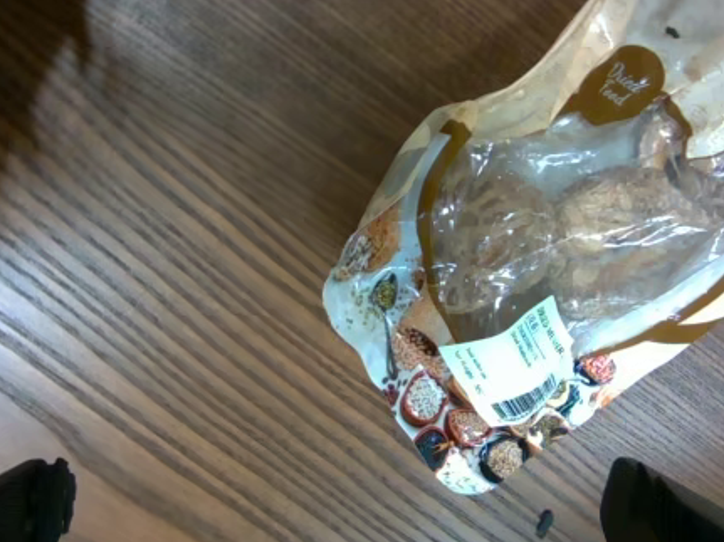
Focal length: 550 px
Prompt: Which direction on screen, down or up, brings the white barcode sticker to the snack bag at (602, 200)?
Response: up

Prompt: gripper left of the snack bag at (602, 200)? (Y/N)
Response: Y.

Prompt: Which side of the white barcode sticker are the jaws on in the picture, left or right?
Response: left

